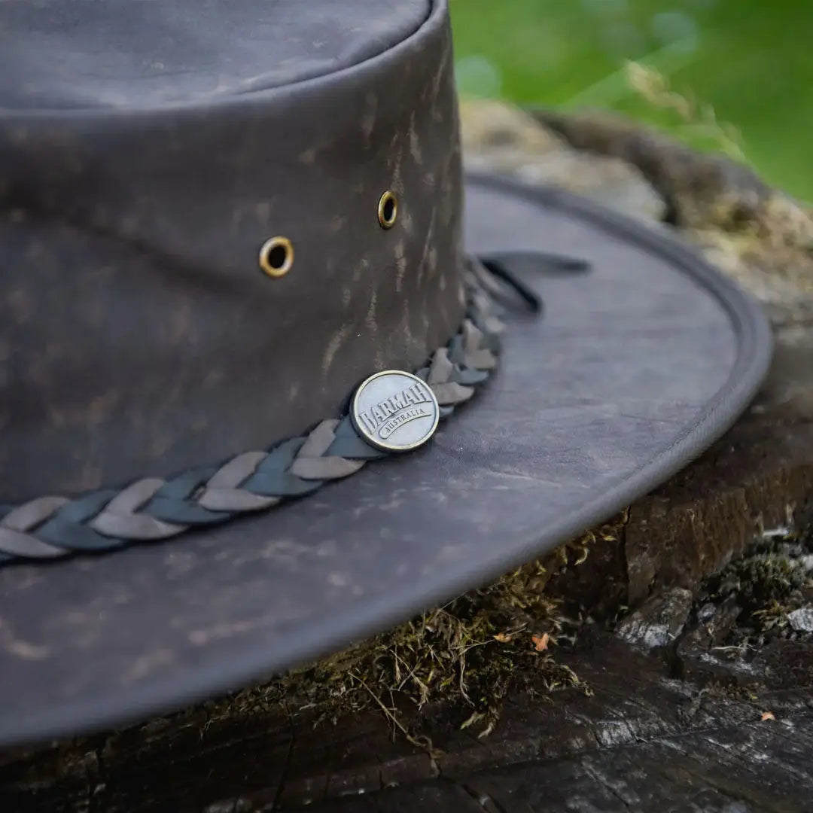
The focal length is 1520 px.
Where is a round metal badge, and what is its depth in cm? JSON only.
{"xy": [395, 410], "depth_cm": 38.5}
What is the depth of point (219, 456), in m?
0.37
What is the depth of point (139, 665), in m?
0.33
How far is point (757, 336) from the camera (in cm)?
46.5
